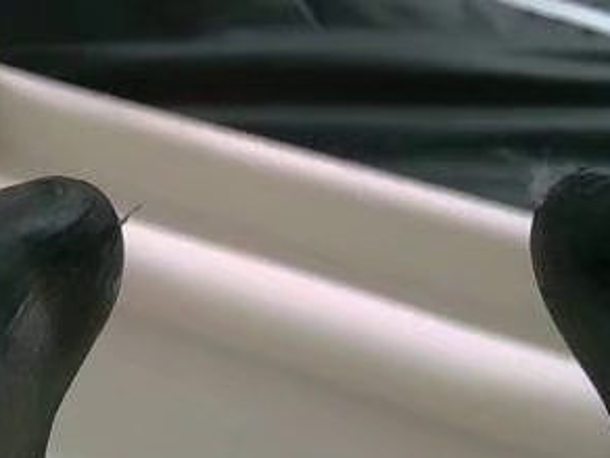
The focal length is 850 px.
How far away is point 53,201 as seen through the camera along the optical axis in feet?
0.280

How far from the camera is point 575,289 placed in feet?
0.308

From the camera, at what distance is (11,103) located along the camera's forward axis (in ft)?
0.872

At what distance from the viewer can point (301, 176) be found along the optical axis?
250mm

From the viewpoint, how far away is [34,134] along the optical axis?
0.890ft

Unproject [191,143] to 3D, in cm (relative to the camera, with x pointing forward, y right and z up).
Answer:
(25.9, -3.5, 2.7)

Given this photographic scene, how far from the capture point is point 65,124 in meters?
0.269

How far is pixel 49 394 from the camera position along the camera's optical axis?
0.081m

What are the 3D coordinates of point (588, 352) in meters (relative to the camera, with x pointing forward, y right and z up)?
(0.094, 0.030, -0.013)

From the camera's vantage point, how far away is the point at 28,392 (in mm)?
74

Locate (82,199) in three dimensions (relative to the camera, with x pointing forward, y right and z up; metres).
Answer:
(0.089, -0.024, 0.003)

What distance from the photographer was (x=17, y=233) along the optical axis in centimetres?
7.7
